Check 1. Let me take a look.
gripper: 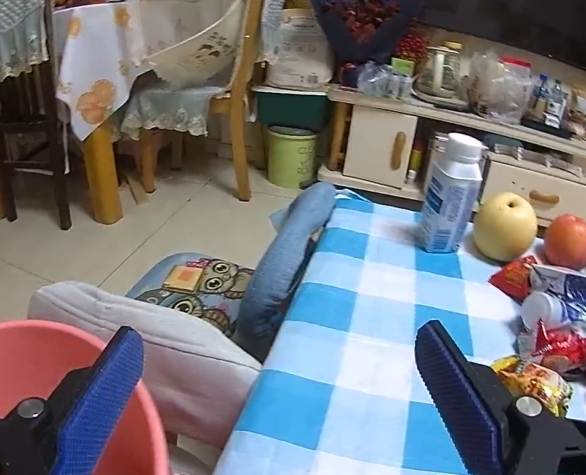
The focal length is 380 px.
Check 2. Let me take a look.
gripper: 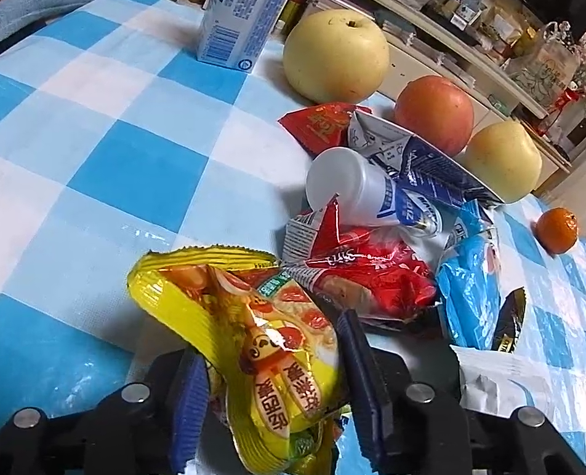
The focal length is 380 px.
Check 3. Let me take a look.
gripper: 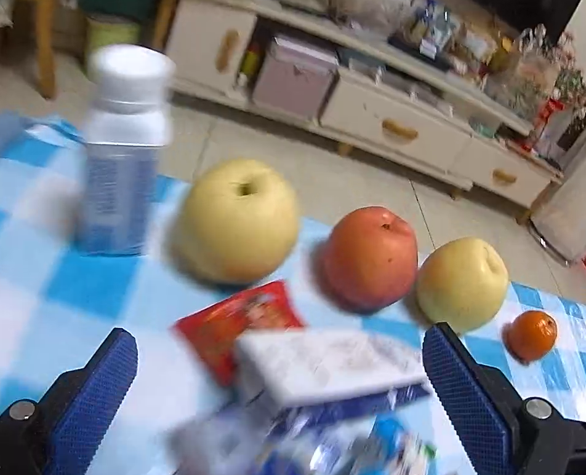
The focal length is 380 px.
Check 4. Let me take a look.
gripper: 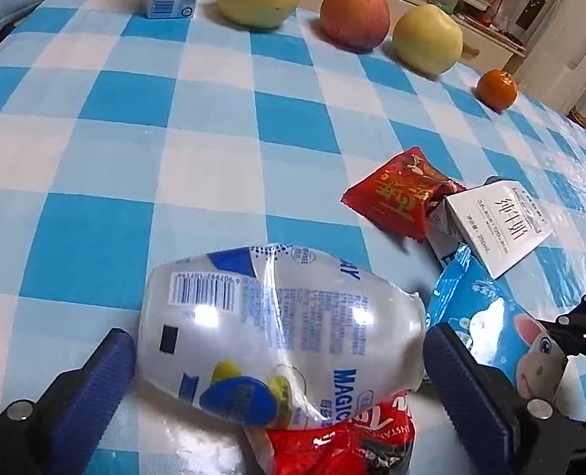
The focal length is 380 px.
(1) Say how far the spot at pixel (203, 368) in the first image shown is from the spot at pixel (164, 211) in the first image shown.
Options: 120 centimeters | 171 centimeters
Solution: 120 centimeters
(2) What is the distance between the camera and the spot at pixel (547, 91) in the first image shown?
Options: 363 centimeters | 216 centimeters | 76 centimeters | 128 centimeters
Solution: 128 centimeters
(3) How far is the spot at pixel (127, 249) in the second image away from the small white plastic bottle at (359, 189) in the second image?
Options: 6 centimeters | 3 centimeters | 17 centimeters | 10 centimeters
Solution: 10 centimeters
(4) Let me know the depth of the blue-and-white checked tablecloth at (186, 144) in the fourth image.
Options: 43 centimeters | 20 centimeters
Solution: 20 centimeters
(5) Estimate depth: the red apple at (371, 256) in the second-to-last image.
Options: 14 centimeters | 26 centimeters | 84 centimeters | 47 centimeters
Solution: 26 centimeters
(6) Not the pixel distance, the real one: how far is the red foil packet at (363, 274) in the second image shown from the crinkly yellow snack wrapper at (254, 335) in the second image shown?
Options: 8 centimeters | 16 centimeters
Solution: 8 centimeters
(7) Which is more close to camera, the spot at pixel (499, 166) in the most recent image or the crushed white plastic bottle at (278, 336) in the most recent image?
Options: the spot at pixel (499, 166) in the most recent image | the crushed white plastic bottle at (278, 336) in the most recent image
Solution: the crushed white plastic bottle at (278, 336) in the most recent image
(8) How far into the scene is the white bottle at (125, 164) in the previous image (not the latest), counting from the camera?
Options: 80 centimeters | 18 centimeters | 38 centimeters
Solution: 18 centimeters
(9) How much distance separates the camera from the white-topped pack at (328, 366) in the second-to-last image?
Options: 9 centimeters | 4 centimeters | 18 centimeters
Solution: 18 centimeters
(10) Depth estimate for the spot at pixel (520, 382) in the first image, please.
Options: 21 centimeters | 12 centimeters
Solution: 21 centimeters
